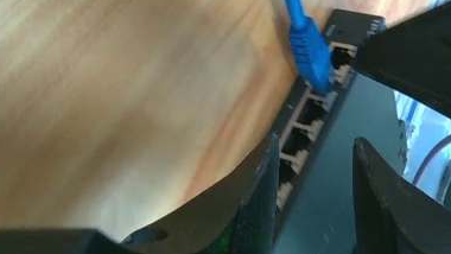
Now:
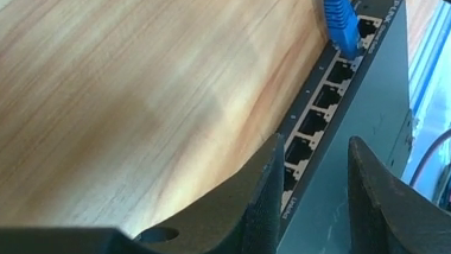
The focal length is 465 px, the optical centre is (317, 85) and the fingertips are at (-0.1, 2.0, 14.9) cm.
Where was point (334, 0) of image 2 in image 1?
[299, 32]
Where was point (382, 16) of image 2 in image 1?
[358, 42]
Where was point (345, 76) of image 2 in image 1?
[316, 113]
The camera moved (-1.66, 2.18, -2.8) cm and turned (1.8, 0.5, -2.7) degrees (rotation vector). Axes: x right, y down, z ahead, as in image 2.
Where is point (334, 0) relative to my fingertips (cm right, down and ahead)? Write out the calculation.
In image 1: (299, 32)
Lens distortion: small
Corrected for the turn = (299, 32) rotated by (-1.8, -0.5, 2.7) degrees = (297, 46)
Shift in y = 46 - 0 = 46 px
Pixels from centre = 46 - 85 = -39 px
Depth = (focal length * move down - pixels from centre * move ahead) / shift = (465 * 2.18 - (-39) * (-2.8)) / 46 = (1013.7 - 109.2) / 46 = 904.5 / 46 = 19.7 cm
Right of the camera = (x - centre x) * depth / focal length = (334 - 317) * 19.7 / 465 = 0.7 cm
Down from the camera = (y - centre y) * depth / focal length = (0 - 85) * 19.7 / 465 = -3.6 cm
Offset = (right, down, depth) - fingertips = (0.7, -3.6, 19.7) - (-0.1, 2.0, 14.9) = (0.8, -5.6, 4.8) cm
Would the fingertips close on that exact spot? no
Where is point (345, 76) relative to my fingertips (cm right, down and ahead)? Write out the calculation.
In image 1: (316, 113)
Lens distortion: small
Corrected for the turn = (316, 113) rotated by (-1.8, -0.5, 2.7) degrees = (310, 128)
Shift in y = 128 - 76 = 52 px
Pixels from centre = 128 - 85 = 43 px
Depth = (focal length * move down - pixels from centre * move ahead) / shift = (465 * 2.18 - 43 * (-2.8)) / 52 = (1013.7 - (-120.4)) / 52 = 1134.1 / 52 = 21.8 cm
Right of the camera = (x - centre x) * depth / focal length = (345 - 317) * 21.8 / 465 = 1.3 cm
Down from the camera = (y - centre y) * depth / focal length = (76 - 85) * 21.8 / 465 = -0.4 cm
Offset = (right, down, depth) - fingertips = (1.3, -0.4, 21.8) - (-0.1, 2.0, 14.9) = (1.4, -2.4, 6.9) cm
Would the fingertips close on that exact spot? no
